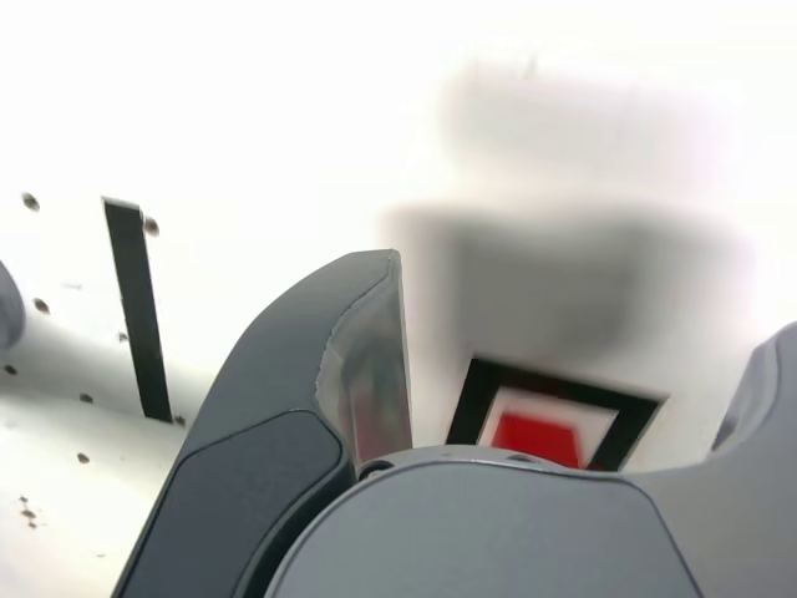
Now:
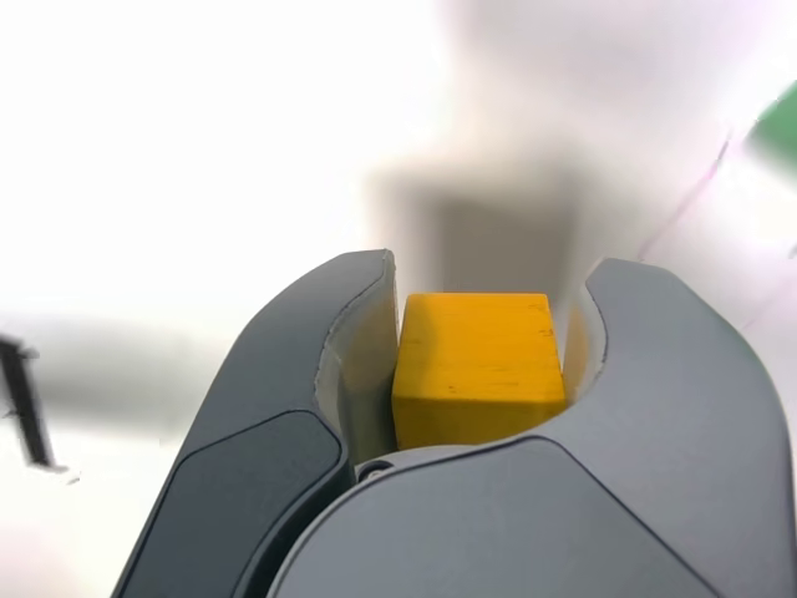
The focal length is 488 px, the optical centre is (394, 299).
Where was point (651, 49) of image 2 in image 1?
out of view
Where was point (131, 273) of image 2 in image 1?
[288, 41]
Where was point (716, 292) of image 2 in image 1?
out of view
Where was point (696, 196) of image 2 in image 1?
out of view
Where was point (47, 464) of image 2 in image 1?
[162, 416]
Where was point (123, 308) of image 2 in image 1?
[273, 111]
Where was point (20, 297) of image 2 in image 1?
[142, 128]
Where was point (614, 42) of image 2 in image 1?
out of view
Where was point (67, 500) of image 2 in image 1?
hidden
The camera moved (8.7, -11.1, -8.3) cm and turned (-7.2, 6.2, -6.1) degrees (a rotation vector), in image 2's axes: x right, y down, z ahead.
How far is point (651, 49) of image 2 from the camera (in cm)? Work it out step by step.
In image 1: out of view, so can't triangulate
Estimated depth ≈ 15.7 cm
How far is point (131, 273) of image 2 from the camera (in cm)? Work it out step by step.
In image 1: (288, 41)
Lens distortion: small
With the camera's turn undone = (288, 41) rotated by (7.2, -6.2, 6.1) degrees = (255, -67)
Shift in y = -67 - 273 = -340 px
Pixels from centre = -67 - 299 = -366 px
Depth = (focal length · move down - pixels from centre · move ahead) / shift = (488 · (-11.1) - (-366) · (-8.3)) / (-340) = (-5416.8 - 3037.8) / (-340) = -8454.6 / (-340) = 24.9 cm
